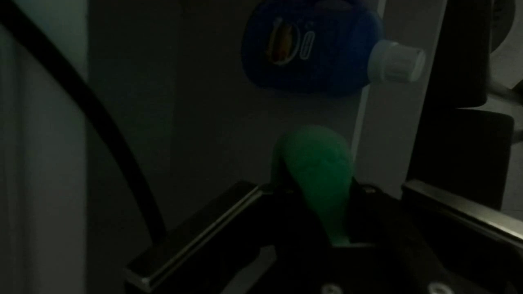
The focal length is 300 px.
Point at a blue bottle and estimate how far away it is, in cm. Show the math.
Pixel: (313, 51)
Endpoints: (241, 47), (411, 47)
Size in pixels = 411 − 241 = 170 px
True size ≈ 11.9 cm
Depth = focal length × true size / size in pixels = 300 × 11.9 / 170 = 21.0 cm
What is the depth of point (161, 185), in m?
0.389
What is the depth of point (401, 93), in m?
0.289
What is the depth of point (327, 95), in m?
0.222
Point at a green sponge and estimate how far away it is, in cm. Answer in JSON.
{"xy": [318, 157], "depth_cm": 14.0}
